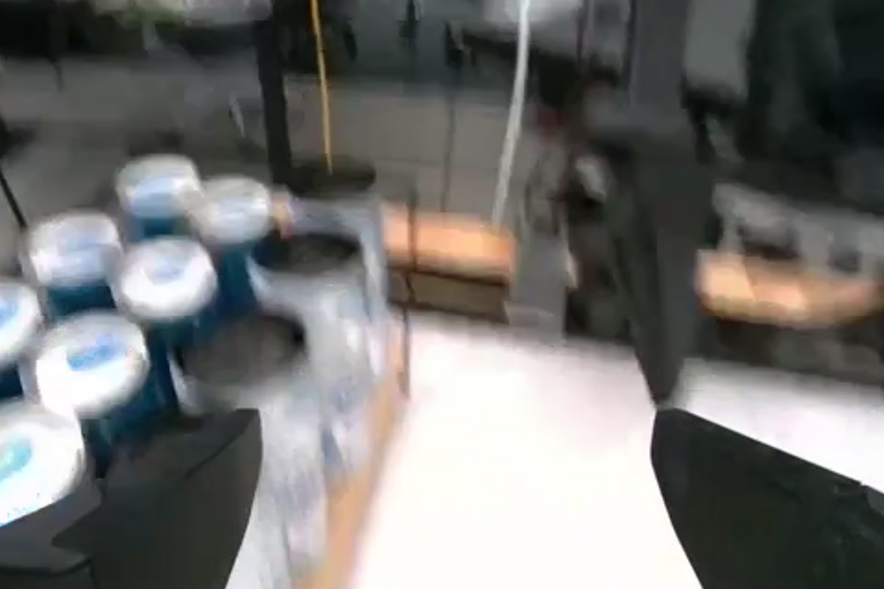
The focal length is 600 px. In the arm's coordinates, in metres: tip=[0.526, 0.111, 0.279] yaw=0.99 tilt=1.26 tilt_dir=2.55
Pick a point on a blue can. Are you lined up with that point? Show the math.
Blue can: pixel (72, 248)
Where the gripper would land if it went straight down: below the image
Error right in the image: about -0.182 m
Error up in the image: about 0.204 m
Image right, in the arm's axes = (cos(yaw), sin(yaw)) = (cos(0.99), sin(0.99)) = (0.549, 0.836)
Image up, in the arm's axes = (-sin(yaw), cos(yaw)) = (-0.836, 0.549)
Move = error right * image right + error up * image up = -0.182 * (0.549, 0.836) + 0.204 * (-0.836, 0.549) = (-0.270, -0.040) m
Target = tip + move = (0.526, 0.111) + (-0.270, -0.040) = (0.256, 0.071) m
Distance to move = sqrt((-0.270)^2 + (-0.040)^2) = 0.273 m
Lined up (within 0.02 m)? 0.273 >= 0.02, so no
